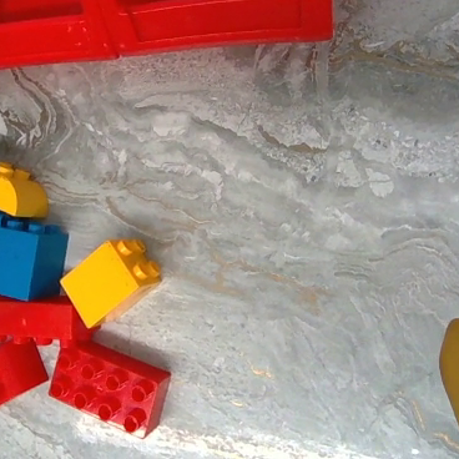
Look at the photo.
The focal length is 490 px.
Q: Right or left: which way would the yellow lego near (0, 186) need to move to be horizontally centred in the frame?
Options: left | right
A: right
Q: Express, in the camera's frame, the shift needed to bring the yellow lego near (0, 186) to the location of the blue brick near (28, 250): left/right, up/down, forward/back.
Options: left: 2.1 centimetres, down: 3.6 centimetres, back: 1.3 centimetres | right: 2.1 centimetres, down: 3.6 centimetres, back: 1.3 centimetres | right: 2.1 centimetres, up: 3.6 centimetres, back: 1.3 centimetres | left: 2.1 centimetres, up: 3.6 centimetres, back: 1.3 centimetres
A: right: 2.1 centimetres, down: 3.6 centimetres, back: 1.3 centimetres
